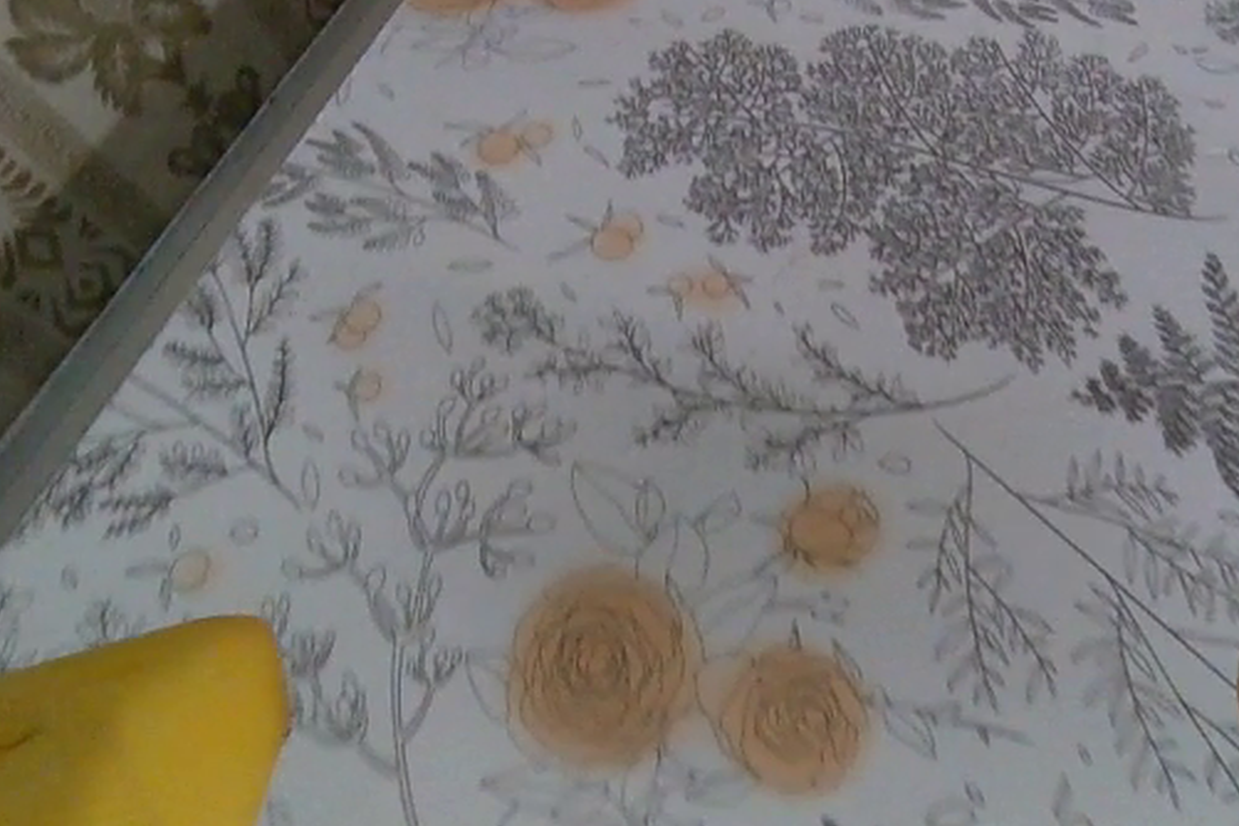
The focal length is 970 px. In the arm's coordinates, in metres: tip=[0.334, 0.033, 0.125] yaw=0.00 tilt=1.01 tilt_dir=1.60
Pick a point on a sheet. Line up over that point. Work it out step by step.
Sheet: pixel (898, 246)
Where the gripper would land: (785, 774)
Gap right in the picture ≈ 0.032 m
Gap up in the picture ≈ 0.121 m
Picture right, in the arm's axes = (cos(yaw), sin(yaw)) = (cos(0.00), sin(0.00)) = (1.000, 0.000)
Picture up, in the arm's axes = (-sin(yaw), cos(yaw)) = (0.000, 1.000)
Move = gap right × picture right + gap up × picture up = 0.032 × (1.000, 0.000) + 0.121 × (0.000, 1.000) = (0.032, 0.121) m
Goal = tip + move = (0.334, 0.033) + (0.032, 0.121) = (0.366, 0.154) m
Distance to move = √(0.032² + 0.121²) = 0.125 m
Lined up before moving (within 0.02 m)? 0.125 ≥ 0.02, so no
